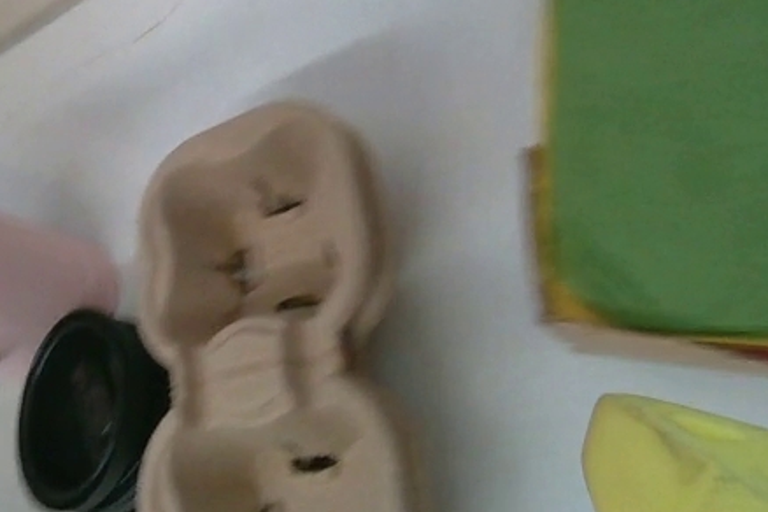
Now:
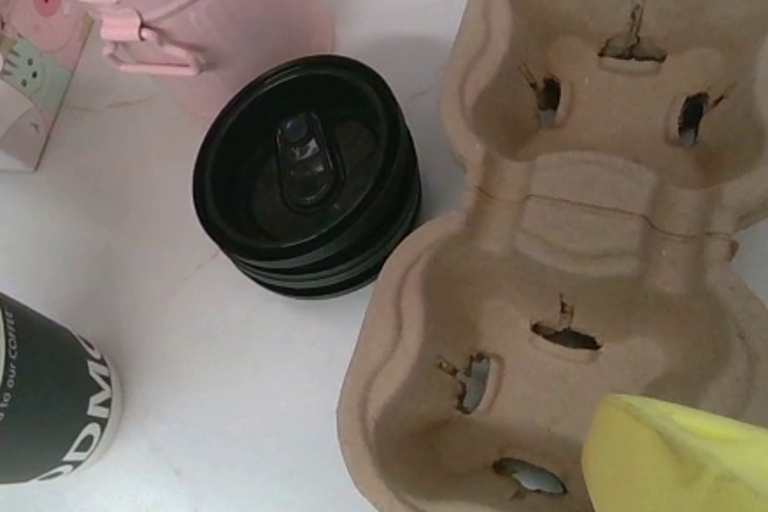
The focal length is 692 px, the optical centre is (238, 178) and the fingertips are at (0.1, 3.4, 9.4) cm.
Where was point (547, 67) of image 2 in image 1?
[232, 244]
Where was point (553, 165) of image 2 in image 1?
[221, 342]
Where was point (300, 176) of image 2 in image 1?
[95, 416]
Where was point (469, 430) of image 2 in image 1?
out of view
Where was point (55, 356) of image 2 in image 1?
out of view
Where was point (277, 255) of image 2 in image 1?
[83, 497]
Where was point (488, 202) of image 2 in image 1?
[198, 388]
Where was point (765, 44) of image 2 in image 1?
[333, 177]
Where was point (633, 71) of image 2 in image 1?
[288, 219]
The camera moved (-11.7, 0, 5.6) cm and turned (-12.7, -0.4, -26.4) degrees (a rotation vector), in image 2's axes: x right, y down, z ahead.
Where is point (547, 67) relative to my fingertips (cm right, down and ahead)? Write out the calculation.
Match in image 1: (232, 244)
Lens distortion: small
Without the rotation = (232, 244) rotated by (12.7, 0.4, 26.4) degrees = (243, 87)
Parallax in x = 243 - 547 = -304 px
Pixels from centre = 243 - 238 = 5 px
Depth = (focal length * move right - pixels from centre * move ahead) / parallax = (692 * (-11.7) - 5 * 5.6) / (-304) = (-8096.4 - 28) / (-304) = -8124.4 / (-304) = 26.7 cm
Right of the camera = (x - centre x) * depth / focal length = (547 - 238) * 26.7 / 692 = 11.9 cm
Down from the camera = (y - centre y) * depth / focal length = (67 - 178) * 26.7 / 692 = -4.3 cm
Offset = (right, down, depth) - fingertips = (11.9, -4.3, 26.7) - (0.1, 3.4, 9.4) = (11.8, -7.7, 17.3) cm
Between the fingers? no
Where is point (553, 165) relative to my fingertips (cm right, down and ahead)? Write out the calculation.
Match in image 1: (221, 342)
Lens distortion: small
Without the rotation = (221, 342) rotated by (12.7, 0.4, 26.4) degrees = (191, 168)
Parallax in x = 191 - 553 = -362 px
Pixels from centre = 191 - 238 = -47 px
Depth = (focal length * move right - pixels from centre * move ahead) / parallax = (692 * (-11.7) - (-47) * 5.6) / (-362) = (-8096.4 - (-263.2)) / (-362) = -7833.2 / (-362) = 21.6 cm
Right of the camera = (x - centre x) * depth / focal length = (553 - 238) * 21.6 / 692 = 9.8 cm
Down from the camera = (y - centre y) * depth / focal length = (165 - 178) * 21.6 / 692 = -0.4 cm
Offset = (right, down, depth) - fingertips = (9.8, -0.4, 21.6) - (0.1, 3.4, 9.4) = (9.7, -3.8, 12.2) cm
Between the fingers? no
